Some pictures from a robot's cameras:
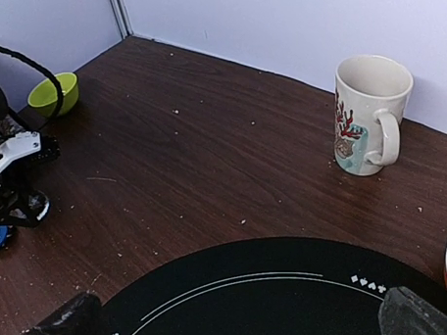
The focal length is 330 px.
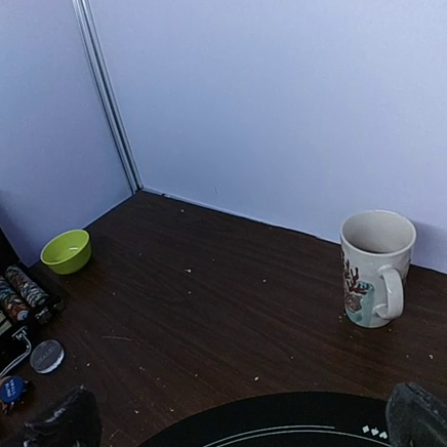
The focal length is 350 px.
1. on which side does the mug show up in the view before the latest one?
Right
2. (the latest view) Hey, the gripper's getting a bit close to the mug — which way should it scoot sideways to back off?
Left
